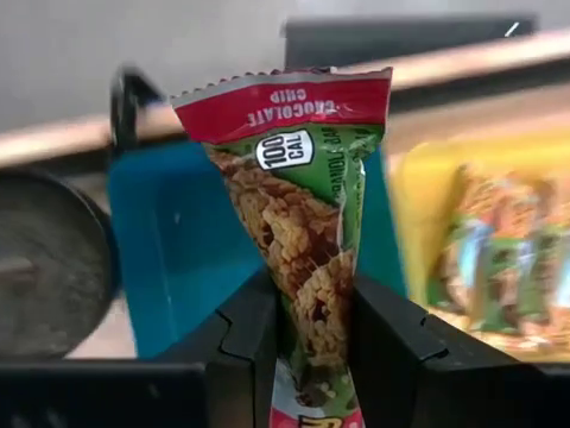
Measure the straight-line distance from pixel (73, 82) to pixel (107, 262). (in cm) 114.9cm
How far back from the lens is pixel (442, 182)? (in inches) 13.0in
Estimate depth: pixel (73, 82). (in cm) 116.0cm
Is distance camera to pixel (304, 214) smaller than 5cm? Nope
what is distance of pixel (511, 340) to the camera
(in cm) 29.7cm
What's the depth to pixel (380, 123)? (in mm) 84mm
